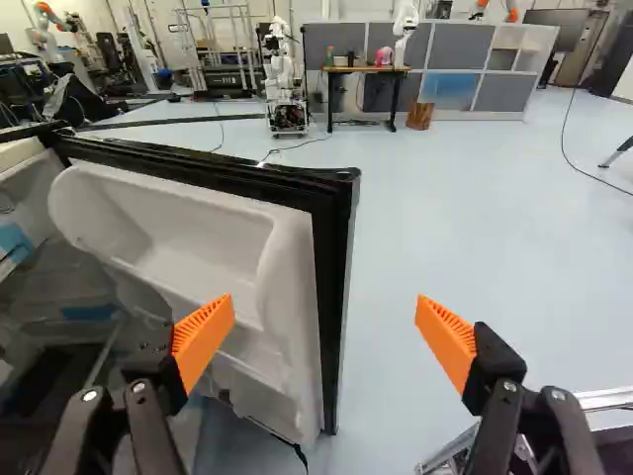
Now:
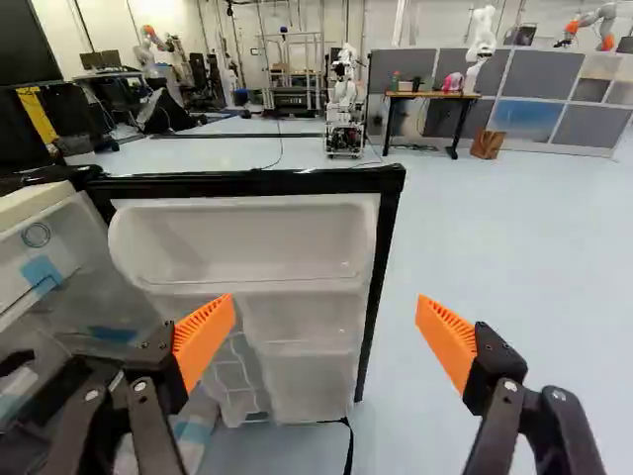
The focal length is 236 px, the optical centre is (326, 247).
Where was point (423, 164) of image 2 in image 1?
[367, 139]
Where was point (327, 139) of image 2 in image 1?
[270, 118]
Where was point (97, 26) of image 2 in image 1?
out of view
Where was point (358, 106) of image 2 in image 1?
[297, 82]
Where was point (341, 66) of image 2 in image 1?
[275, 40]
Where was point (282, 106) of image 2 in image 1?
[214, 87]
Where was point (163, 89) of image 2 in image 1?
[71, 75]
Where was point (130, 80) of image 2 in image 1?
[27, 68]
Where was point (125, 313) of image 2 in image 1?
[101, 284]
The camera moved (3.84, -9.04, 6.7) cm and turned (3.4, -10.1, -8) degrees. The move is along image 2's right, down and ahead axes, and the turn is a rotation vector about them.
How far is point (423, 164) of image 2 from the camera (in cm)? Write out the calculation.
In image 1: (367, 139)
Lens distortion: small
Without the rotation = (367, 139) rotated by (-3.4, 10.1, 8) degrees = (424, 160)
Shift in y = 160 - 164 = -4 px, too small to triangulate
Depth by eye: about 295.2 cm
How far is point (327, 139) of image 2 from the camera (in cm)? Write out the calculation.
In image 1: (270, 118)
Lens distortion: small
Without the rotation = (270, 118) rotated by (-3.4, 10.1, 8) degrees = (330, 134)
Shift in y = 134 - 139 = -5 px, too small to triangulate
Depth by eye: about 311.4 cm
